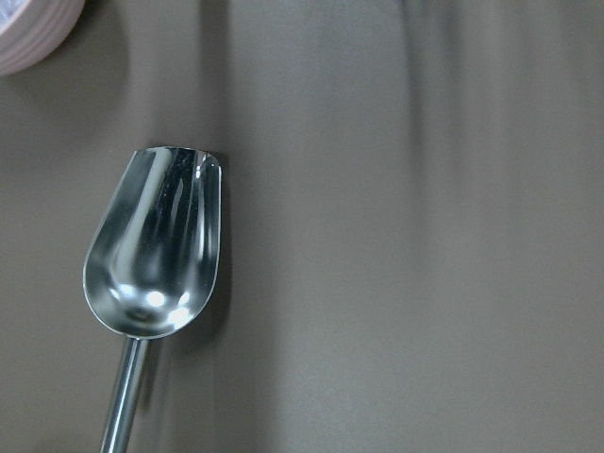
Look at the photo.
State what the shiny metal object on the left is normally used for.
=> Scooping up loose or dry goods
Compute the depth of the steel scoop seen at (156, 245) in camera coordinates. (in cm) A rough figure will do. Tell me briefly.
=> 28 centimeters from the camera.
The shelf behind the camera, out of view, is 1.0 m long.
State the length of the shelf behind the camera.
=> 1.0 m
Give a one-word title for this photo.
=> Scoop
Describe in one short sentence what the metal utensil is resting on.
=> The metal utensil is resting on a plain grey surface.
